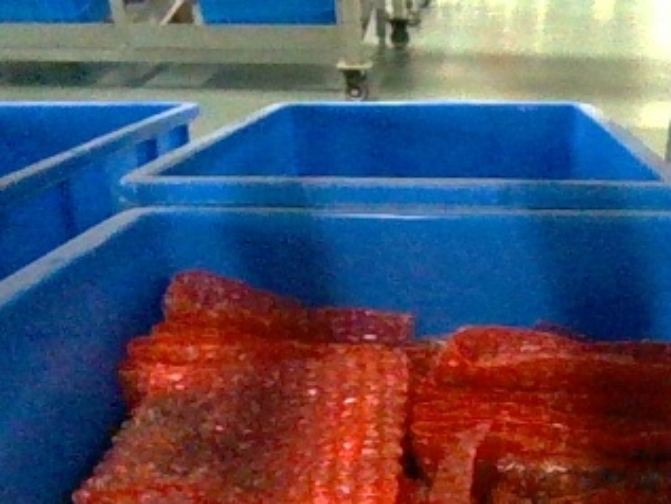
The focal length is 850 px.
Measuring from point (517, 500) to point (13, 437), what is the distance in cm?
21.2

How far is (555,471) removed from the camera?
366mm

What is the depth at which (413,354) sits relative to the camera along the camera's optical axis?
0.441 m

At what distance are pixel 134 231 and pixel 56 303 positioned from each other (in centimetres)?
9.5

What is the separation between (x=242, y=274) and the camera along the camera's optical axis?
0.508 metres

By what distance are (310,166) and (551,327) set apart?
20.14 inches

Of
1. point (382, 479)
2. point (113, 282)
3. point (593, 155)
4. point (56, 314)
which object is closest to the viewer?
point (382, 479)

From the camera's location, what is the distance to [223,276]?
478 mm

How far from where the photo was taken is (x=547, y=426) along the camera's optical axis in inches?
14.84

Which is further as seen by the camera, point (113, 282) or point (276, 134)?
point (276, 134)

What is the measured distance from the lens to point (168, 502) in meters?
0.338

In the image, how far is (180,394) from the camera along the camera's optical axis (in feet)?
1.379

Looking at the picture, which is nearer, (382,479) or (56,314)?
(382,479)

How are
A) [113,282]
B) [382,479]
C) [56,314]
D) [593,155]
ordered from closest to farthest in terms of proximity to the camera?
1. [382,479]
2. [56,314]
3. [113,282]
4. [593,155]

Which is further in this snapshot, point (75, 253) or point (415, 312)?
point (415, 312)

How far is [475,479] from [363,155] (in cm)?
63.2

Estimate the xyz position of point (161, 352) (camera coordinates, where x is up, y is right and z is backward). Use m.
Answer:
(-0.053, -0.088, -0.449)

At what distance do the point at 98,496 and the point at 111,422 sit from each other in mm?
80

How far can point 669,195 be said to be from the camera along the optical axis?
0.501 meters

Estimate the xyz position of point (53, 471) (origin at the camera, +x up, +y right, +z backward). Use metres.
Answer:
(-0.097, -0.122, -0.383)

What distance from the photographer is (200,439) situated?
385mm

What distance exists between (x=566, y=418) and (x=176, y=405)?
0.185 metres

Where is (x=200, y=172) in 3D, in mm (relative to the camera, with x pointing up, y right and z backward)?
(57, -97, -653)
